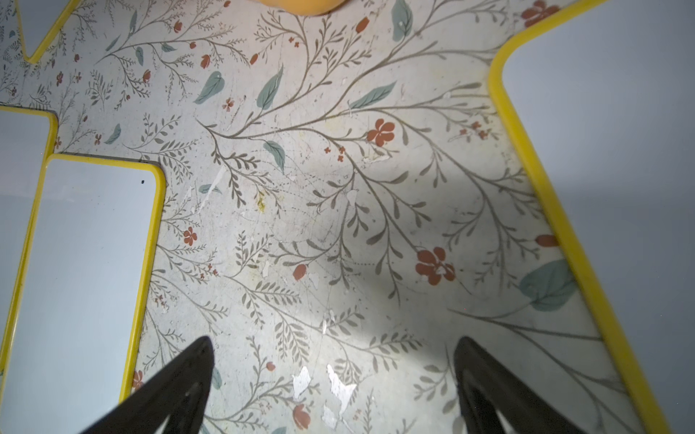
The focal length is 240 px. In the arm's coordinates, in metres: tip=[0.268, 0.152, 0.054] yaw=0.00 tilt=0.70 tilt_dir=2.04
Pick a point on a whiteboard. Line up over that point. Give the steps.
Whiteboard: pixel (599, 88)
Going straight down, the gripper lands at: (367, 321)
Offset right in the picture ≈ 0.110 m
Offset up in the picture ≈ 0.104 m
Picture right, in the arm's axes = (cos(yaw), sin(yaw)) = (cos(0.00), sin(0.00)) = (1.000, 0.000)
Picture up, in the arm's axes = (-sin(yaw), cos(yaw)) = (0.000, 1.000)
Move = offset right × picture right + offset up × picture up = 0.110 × (1.000, 0.000) + 0.104 × (0.000, 1.000) = (0.110, 0.104) m
New position = tip + move = (0.268, 0.152) + (0.110, 0.104) = (0.378, 0.256) m
Length of the move = √(0.110² + 0.104²) = 0.151 m
Lined up before moving (within 0.02 m)? 0.151 ≥ 0.02, so no
